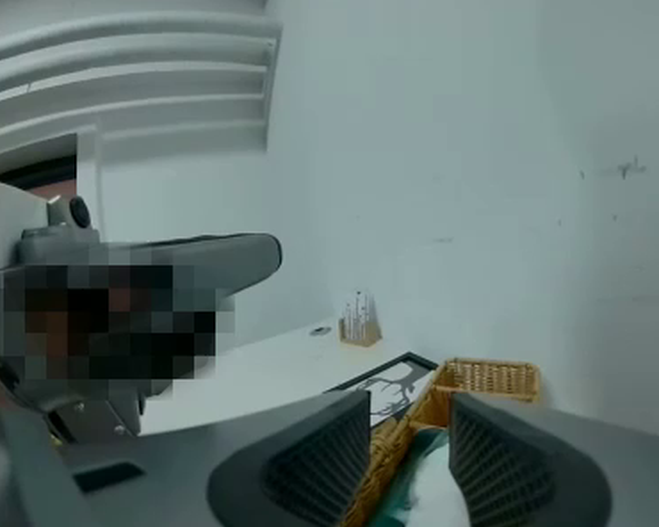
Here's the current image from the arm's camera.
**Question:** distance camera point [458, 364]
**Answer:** about 0.316 m

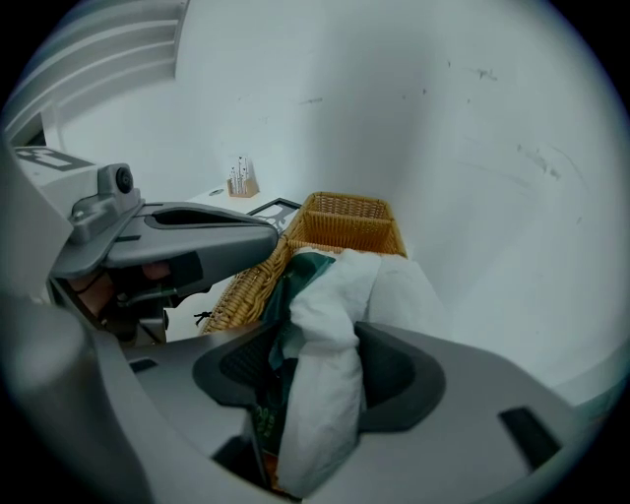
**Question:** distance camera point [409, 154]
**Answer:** about 0.176 m

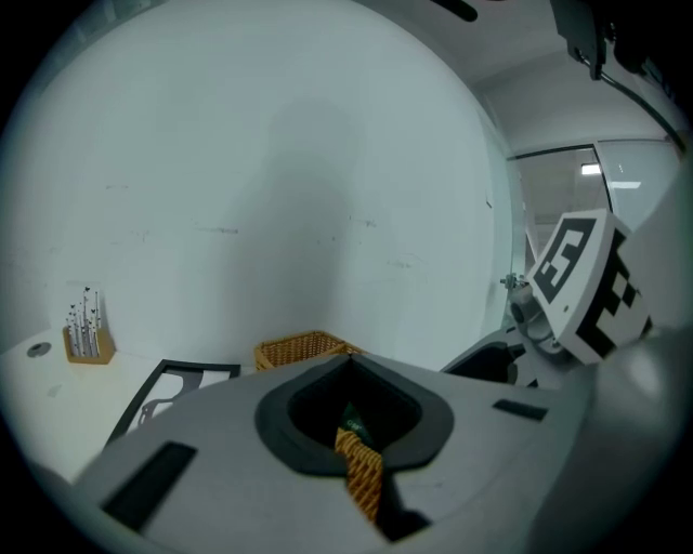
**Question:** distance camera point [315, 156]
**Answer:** about 0.275 m

